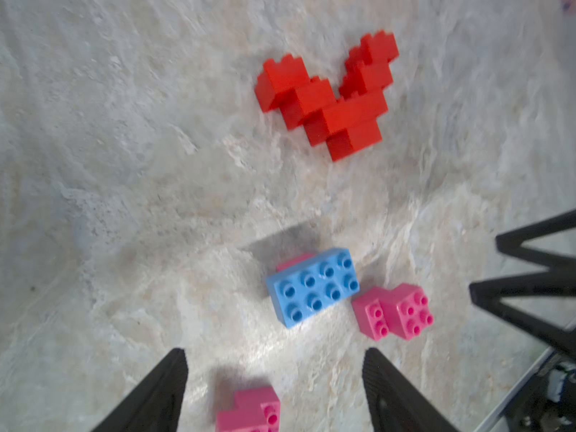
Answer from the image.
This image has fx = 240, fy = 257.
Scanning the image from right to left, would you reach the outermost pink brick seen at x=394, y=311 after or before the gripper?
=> before
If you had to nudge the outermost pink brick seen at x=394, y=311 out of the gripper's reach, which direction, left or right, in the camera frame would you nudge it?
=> right
